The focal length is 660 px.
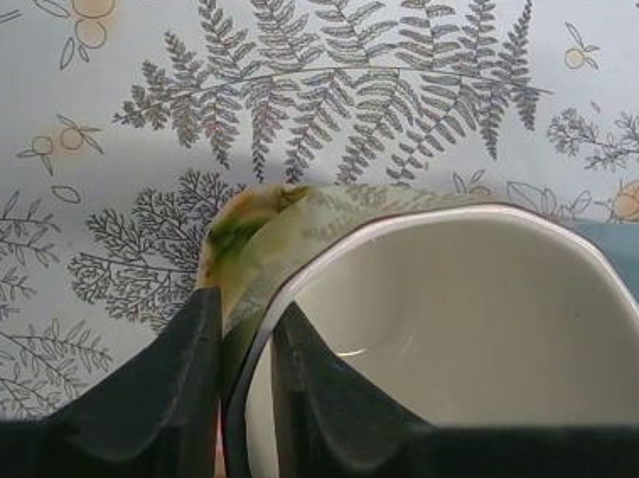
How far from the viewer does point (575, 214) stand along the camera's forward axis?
0.275 m

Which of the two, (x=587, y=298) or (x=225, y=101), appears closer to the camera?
(x=587, y=298)

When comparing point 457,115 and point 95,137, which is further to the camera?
point 457,115

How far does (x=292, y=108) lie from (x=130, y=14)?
0.061 m

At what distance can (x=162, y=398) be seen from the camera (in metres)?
0.084

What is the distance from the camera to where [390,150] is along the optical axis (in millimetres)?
242

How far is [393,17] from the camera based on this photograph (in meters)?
0.234

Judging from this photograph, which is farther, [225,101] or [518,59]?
[518,59]

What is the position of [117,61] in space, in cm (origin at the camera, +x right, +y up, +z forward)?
(-6.4, 5.6, 20.3)

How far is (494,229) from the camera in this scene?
0.447 ft

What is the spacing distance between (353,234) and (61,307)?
128 mm

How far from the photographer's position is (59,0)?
0.638 feet

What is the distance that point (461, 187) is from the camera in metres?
0.254

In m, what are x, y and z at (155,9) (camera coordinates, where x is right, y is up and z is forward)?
(-0.052, 0.073, 0.205)

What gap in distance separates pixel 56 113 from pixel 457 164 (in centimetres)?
14.4

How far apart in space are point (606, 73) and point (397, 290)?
140mm

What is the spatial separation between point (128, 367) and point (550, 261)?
87 millimetres

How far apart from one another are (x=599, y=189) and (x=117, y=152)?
0.191m

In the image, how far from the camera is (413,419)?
0.080 meters

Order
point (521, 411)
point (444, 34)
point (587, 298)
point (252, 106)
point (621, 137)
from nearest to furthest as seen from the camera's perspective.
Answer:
point (587, 298) < point (521, 411) < point (252, 106) < point (444, 34) < point (621, 137)

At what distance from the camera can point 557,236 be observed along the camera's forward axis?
130 mm

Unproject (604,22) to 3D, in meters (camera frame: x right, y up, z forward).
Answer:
(0.110, 0.084, 0.266)

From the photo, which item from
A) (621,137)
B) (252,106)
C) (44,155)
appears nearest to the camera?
(44,155)
